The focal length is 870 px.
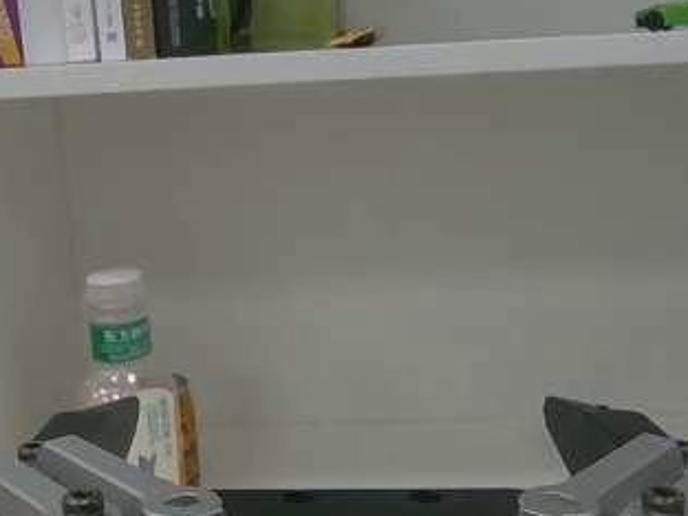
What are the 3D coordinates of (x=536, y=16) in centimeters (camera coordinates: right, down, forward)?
(16.2, -20.3, 73.0)

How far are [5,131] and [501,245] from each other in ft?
1.398

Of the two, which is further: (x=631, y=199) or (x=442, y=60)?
(x=631, y=199)

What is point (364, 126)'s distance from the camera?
75.5cm

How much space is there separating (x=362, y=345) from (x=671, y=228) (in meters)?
0.290

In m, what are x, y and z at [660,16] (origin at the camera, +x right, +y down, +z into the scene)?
(0.205, -0.157, 0.566)

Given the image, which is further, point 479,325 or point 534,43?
point 479,325

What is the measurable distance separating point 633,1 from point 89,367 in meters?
0.582

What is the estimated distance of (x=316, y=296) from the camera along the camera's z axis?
792mm

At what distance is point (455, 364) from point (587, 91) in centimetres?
26.9

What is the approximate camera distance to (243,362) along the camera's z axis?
0.809 m

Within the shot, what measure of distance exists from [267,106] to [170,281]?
0.183 meters

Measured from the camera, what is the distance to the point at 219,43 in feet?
2.024

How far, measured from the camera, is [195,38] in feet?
1.878

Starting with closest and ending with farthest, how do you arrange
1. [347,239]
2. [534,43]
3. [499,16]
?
1. [534,43]
2. [499,16]
3. [347,239]

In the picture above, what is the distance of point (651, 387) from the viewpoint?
0.808 meters

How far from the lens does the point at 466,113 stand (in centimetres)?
75.0

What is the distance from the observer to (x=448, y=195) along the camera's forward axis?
76.8cm

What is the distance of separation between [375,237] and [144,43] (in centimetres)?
29.8

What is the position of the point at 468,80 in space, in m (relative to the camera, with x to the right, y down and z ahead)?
(0.105, -0.151, 0.737)

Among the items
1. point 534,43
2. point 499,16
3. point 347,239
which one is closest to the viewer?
point 534,43

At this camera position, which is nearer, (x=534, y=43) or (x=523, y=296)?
(x=534, y=43)

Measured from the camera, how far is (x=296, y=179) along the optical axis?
2.515 feet
